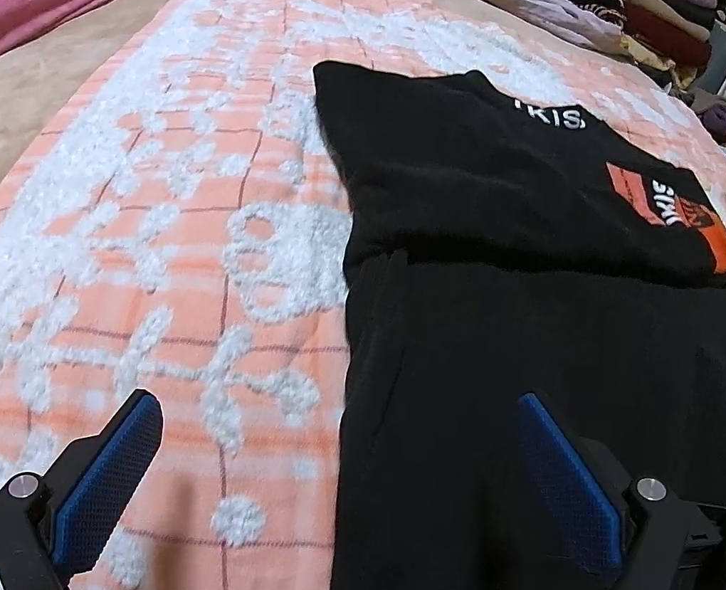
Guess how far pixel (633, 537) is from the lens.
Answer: The camera is 5.8 cm from pixel (633, 537).
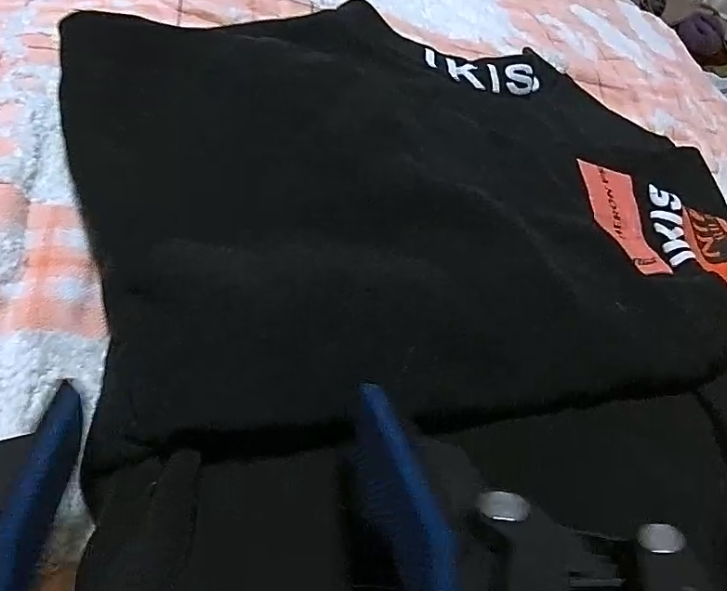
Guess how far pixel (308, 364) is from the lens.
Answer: The camera is 14.2 cm from pixel (308, 364).
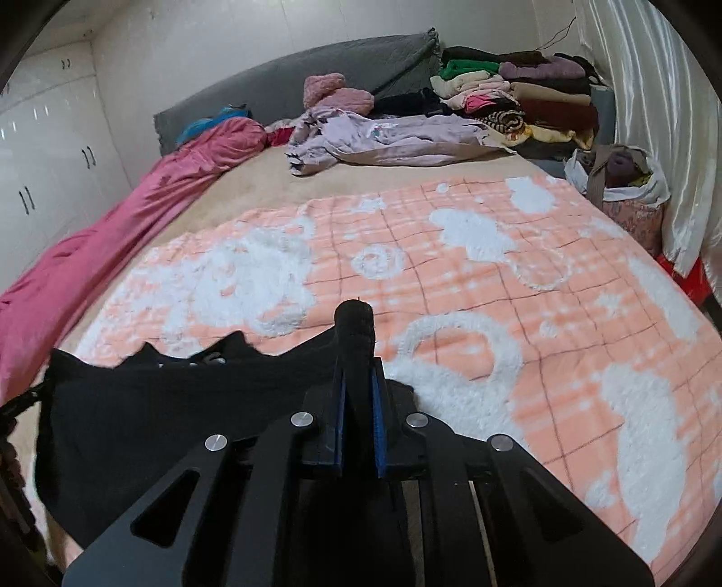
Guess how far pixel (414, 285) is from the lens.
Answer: The camera is 26.8 cm from pixel (414, 285).
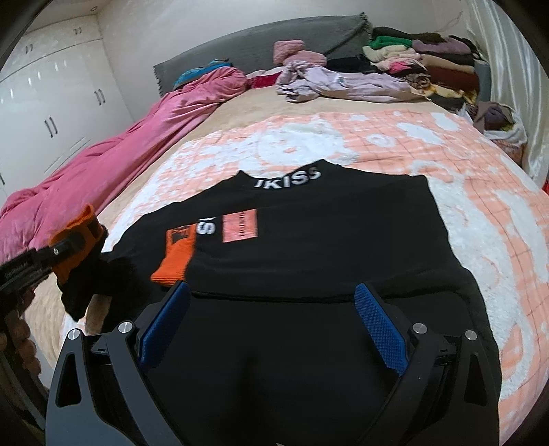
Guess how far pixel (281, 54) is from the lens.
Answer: The camera is 125.3 cm from pixel (281, 54).
